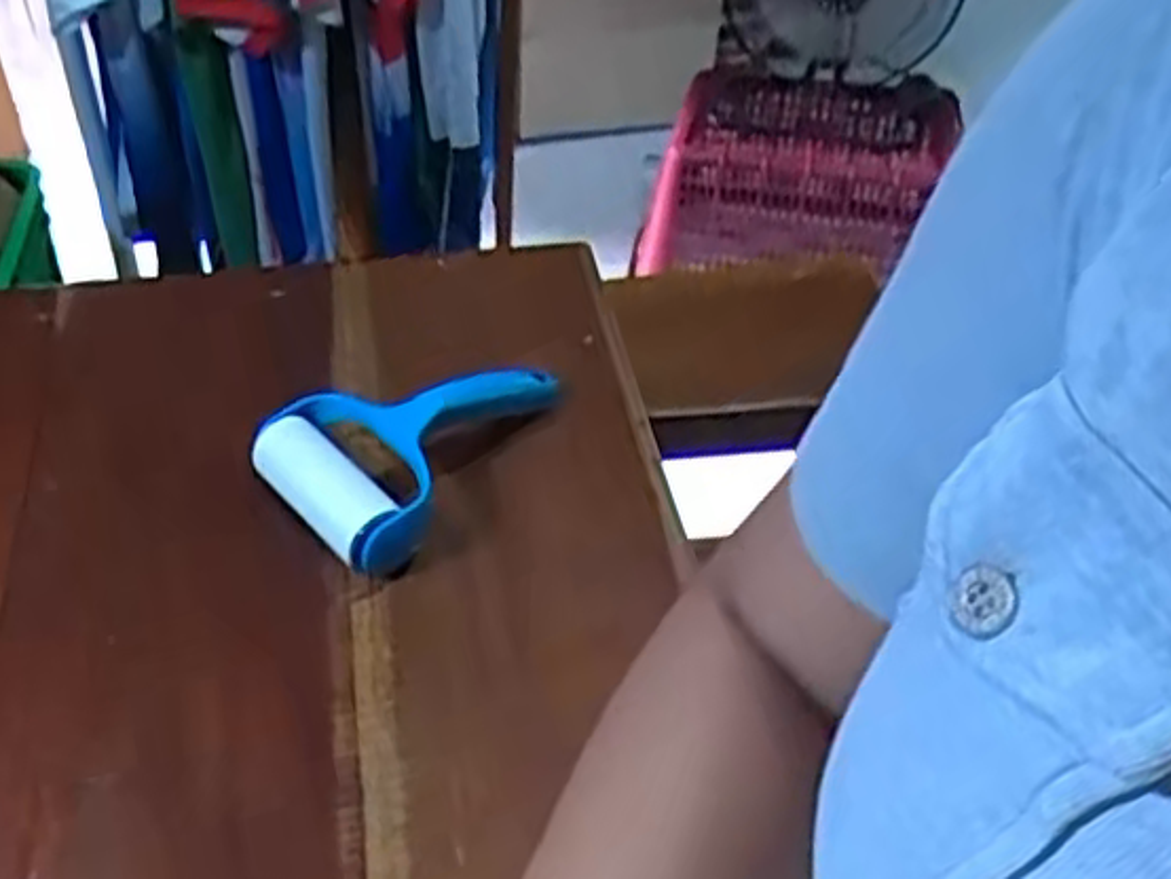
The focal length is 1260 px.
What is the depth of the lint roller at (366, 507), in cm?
75.3
